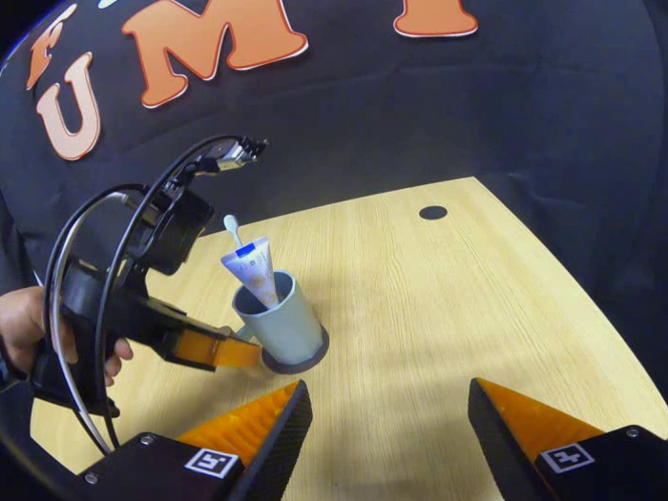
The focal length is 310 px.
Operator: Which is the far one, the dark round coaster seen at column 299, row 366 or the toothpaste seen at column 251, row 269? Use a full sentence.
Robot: Given the dark round coaster seen at column 299, row 366 and the toothpaste seen at column 251, row 269, the farther one from the lens is the dark round coaster.
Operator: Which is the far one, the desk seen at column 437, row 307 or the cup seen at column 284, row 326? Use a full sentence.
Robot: Given the desk seen at column 437, row 307 and the cup seen at column 284, row 326, the farther one from the lens is the desk.
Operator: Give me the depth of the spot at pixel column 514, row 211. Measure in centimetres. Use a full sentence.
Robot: The distance from the camera to the spot at pixel column 514, row 211 is 63.0 cm.
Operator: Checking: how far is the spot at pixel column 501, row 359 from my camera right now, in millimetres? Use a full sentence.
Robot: From the viewpoint of this photo, the spot at pixel column 501, row 359 is 266 mm away.
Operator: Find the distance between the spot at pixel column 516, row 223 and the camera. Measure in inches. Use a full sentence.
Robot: From the viewpoint of this photo, the spot at pixel column 516, row 223 is 17.8 in away.
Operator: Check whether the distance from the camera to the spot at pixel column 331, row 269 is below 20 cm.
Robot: Nope.
